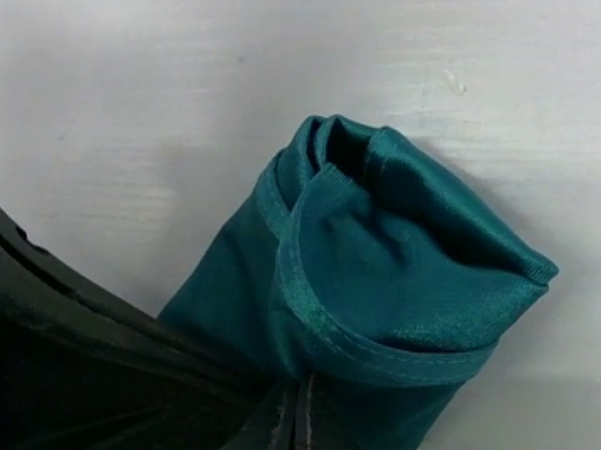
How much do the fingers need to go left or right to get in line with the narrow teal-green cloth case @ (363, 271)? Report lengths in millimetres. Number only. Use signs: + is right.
14
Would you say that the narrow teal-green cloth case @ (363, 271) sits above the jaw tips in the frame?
Yes.
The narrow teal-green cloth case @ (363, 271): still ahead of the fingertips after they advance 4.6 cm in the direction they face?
No.
